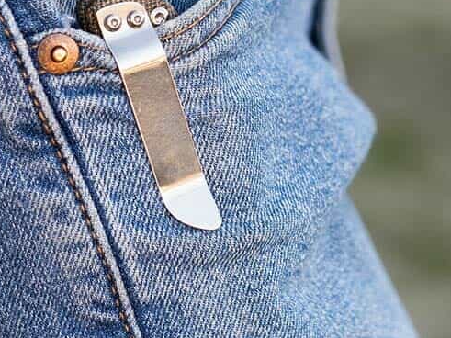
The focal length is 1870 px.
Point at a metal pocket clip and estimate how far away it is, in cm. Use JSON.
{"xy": [158, 114], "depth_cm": 52.7}
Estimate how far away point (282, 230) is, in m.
0.553
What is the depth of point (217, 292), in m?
0.538
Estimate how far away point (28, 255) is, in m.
0.526
